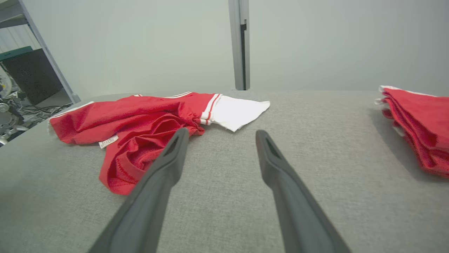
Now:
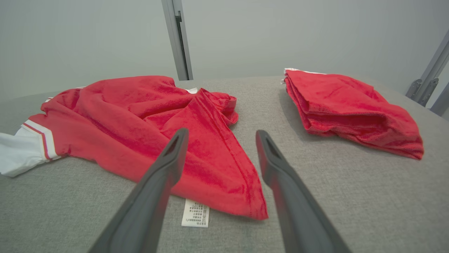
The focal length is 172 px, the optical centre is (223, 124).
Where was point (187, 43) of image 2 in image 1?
[248, 52]
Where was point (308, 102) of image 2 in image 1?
[436, 136]
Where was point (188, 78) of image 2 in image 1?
[245, 87]
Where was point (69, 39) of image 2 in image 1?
[142, 46]
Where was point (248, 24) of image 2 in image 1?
[317, 32]
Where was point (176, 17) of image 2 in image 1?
[241, 25]
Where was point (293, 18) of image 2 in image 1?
[373, 25]
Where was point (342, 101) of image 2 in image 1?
out of view
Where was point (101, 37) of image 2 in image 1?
[169, 46]
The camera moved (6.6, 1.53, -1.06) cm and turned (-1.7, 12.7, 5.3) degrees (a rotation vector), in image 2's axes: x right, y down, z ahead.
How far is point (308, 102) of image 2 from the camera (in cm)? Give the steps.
Match in image 1: (436, 136)
Lens distortion: too large to triangulate
Estimated depth ~ 21.2 cm
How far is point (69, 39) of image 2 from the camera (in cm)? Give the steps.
Match in image 1: (142, 46)
Lens distortion: too large to triangulate
Estimated depth ~ 64.2 cm
